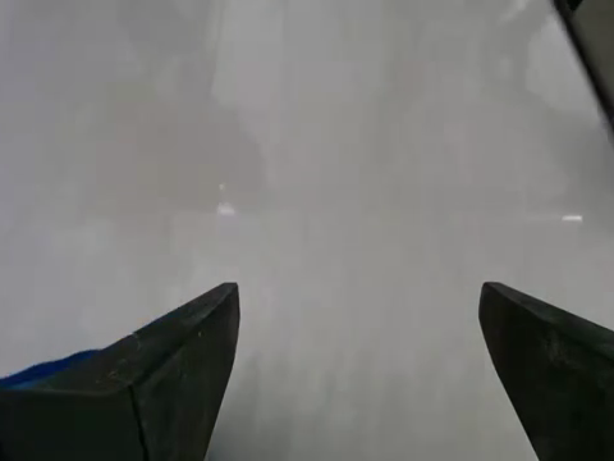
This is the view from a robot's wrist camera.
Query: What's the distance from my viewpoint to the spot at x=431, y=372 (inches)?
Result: 6
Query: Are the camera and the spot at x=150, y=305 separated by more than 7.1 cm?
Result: Yes.
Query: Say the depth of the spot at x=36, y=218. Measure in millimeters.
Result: 168
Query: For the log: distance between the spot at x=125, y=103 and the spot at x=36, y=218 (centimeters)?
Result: 7
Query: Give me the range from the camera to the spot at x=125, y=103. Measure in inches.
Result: 8
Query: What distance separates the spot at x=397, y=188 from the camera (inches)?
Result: 7
